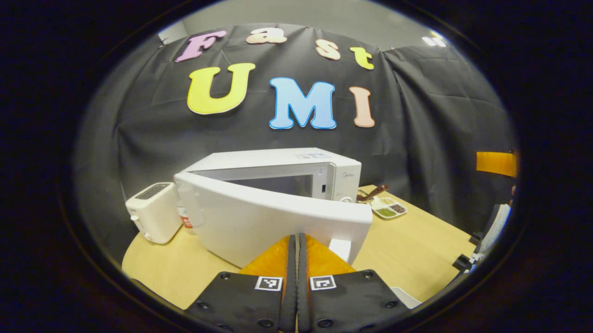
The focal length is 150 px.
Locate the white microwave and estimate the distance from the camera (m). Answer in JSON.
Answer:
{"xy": [296, 159], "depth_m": 0.369}

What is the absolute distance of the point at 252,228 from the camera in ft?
0.557

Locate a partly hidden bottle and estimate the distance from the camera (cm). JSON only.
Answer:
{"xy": [186, 221], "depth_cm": 37.0}

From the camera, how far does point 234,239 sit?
19.9cm

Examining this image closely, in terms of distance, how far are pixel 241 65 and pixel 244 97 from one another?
9.21 inches

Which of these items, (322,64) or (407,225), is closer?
(407,225)

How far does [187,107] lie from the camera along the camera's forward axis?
1.631ft

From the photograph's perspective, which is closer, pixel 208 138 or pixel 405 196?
pixel 208 138

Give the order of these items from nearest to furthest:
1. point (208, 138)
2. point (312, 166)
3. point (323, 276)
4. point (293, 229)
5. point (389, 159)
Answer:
point (323, 276)
point (293, 229)
point (312, 166)
point (208, 138)
point (389, 159)

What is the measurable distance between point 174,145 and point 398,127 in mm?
1437

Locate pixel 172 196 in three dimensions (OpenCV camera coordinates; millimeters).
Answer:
(-457, 114, 397)

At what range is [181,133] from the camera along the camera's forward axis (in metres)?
0.518

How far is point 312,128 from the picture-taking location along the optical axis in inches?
28.86

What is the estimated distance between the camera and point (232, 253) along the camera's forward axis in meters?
0.232

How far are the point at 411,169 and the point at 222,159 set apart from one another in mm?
1213

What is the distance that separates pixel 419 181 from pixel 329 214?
1.129 meters

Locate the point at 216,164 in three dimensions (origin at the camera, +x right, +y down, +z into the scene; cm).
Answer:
(-19.2, -1.3, 31.8)

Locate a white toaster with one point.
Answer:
(153, 210)

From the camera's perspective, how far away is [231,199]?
0.167 metres

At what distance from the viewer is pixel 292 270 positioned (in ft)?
0.252
